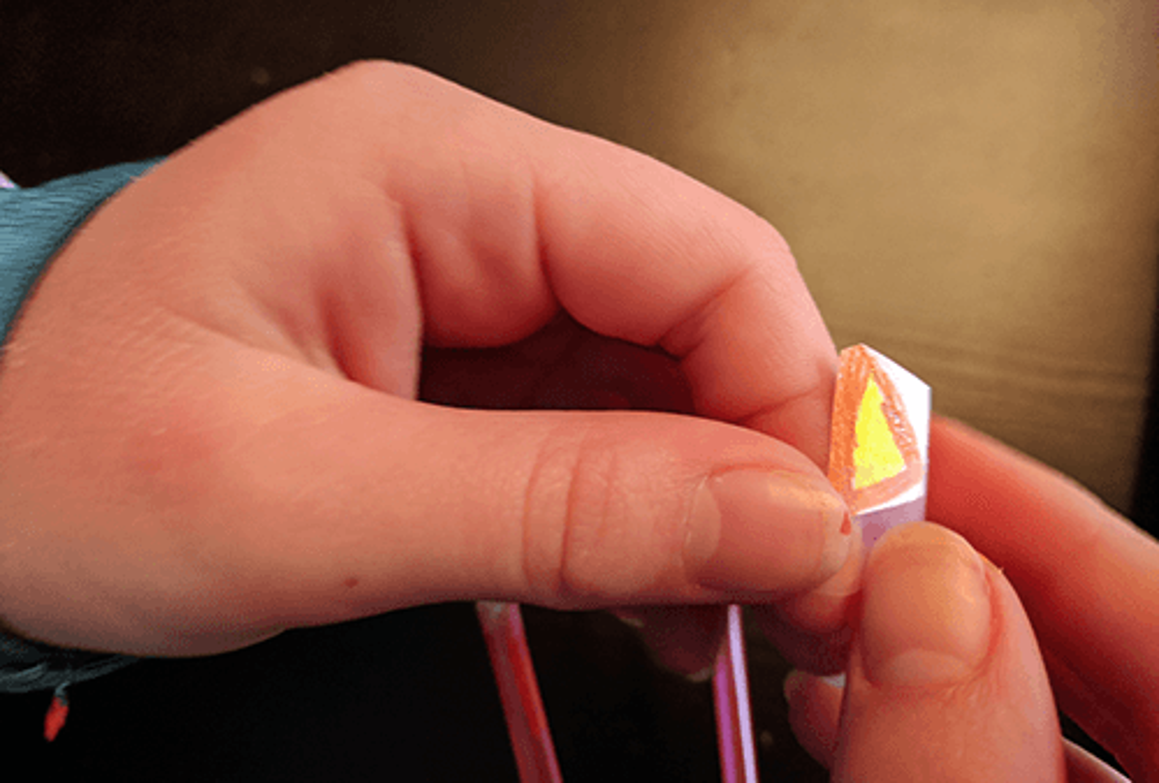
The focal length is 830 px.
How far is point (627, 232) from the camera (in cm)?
9.6
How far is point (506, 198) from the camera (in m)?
0.091
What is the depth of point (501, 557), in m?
0.068
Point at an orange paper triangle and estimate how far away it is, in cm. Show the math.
Pixel: (870, 434)
Opposite edges: (858, 346), (879, 503)
Apparent size = √((879 - 858)² + (503 - 346)²) = 158 px
Physical size ≈ 1.6 cm
Distance from the camera = focal length × physical size / apparent size = 830 × 1.6 / 158 = 8.4 cm
